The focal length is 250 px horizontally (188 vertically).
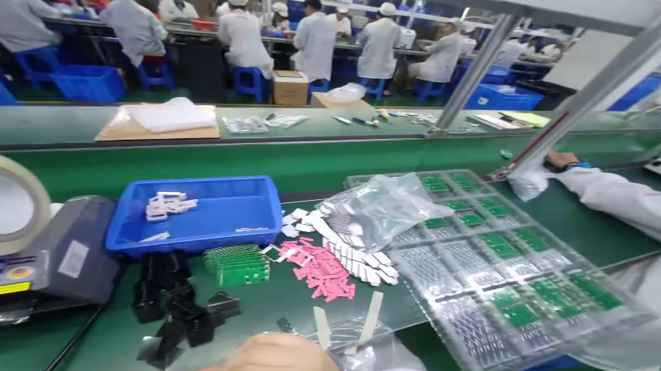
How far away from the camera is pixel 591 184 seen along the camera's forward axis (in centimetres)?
74.1

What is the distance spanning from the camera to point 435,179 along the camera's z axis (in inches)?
27.63

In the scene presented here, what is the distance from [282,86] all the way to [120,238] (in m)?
3.324

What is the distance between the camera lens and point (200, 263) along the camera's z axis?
382 mm

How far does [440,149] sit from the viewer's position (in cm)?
108.5

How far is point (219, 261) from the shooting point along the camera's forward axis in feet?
1.253

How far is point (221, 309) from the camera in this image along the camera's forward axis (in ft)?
1.055

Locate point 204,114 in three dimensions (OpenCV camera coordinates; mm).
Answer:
(-450, -330, 919)

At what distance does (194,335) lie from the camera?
288 millimetres

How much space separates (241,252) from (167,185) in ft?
0.757

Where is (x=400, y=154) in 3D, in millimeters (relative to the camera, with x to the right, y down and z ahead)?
(280, -158, 1042)

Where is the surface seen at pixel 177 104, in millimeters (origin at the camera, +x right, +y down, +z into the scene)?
(-572, -398, 961)

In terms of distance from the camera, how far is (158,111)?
872 millimetres

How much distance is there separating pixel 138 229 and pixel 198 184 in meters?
0.147

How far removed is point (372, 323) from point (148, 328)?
306 mm

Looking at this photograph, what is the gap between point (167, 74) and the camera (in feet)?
10.321
